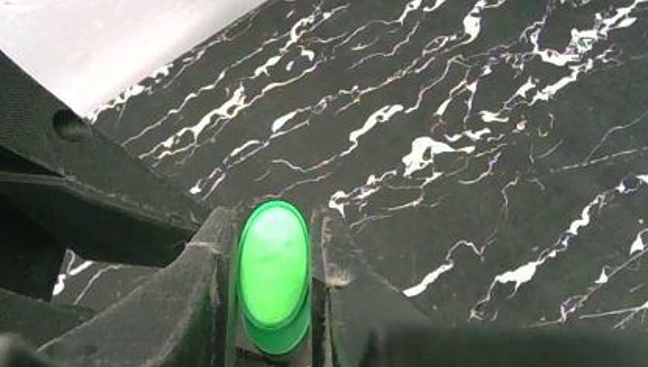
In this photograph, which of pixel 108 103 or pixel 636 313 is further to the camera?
pixel 108 103

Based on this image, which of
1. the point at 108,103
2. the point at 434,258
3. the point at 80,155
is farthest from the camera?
the point at 108,103

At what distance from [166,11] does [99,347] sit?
0.641 meters

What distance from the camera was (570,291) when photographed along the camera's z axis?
1.498 ft

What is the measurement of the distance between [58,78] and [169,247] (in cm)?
53.7

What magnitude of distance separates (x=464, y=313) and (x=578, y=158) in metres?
0.147

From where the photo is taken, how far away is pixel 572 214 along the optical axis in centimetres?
48.3

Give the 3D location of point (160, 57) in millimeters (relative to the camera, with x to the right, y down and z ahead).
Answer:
(-167, -129, 677)

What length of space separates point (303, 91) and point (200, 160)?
0.363ft

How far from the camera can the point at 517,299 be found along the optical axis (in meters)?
0.463

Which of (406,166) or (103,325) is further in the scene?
(406,166)

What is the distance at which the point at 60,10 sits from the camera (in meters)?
0.612

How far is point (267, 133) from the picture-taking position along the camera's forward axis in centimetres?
59.3

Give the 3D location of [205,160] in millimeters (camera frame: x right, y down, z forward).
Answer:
(-105, -21, 596)

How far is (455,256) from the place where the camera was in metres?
0.490

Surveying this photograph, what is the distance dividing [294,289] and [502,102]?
1.470ft

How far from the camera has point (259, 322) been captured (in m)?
0.136

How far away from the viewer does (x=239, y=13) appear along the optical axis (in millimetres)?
688

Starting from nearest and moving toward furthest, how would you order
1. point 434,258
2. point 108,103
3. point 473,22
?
point 434,258 < point 473,22 < point 108,103

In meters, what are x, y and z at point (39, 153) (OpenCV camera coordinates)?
(-0.065, -0.007, 0.152)

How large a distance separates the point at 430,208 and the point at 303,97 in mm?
164

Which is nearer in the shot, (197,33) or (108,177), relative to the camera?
(108,177)

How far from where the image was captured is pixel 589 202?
19.13 inches
